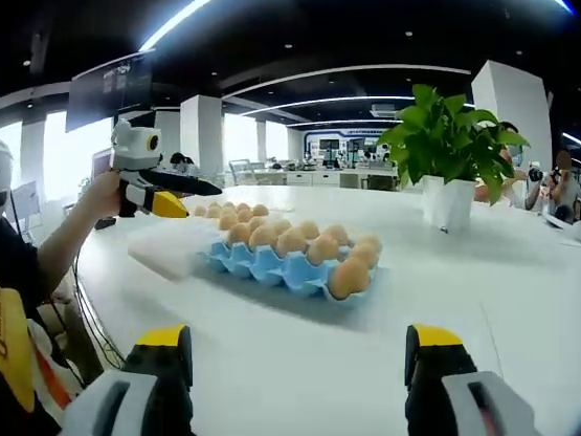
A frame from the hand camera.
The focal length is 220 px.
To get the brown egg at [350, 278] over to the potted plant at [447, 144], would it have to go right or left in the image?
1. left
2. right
2
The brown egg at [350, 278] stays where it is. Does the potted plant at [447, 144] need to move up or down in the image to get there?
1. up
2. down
2
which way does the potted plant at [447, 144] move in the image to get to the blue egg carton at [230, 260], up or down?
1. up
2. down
2
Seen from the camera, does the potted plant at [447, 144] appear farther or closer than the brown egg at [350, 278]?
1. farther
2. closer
1
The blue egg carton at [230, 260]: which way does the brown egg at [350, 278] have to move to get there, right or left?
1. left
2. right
1
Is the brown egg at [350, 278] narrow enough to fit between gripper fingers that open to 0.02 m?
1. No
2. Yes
1
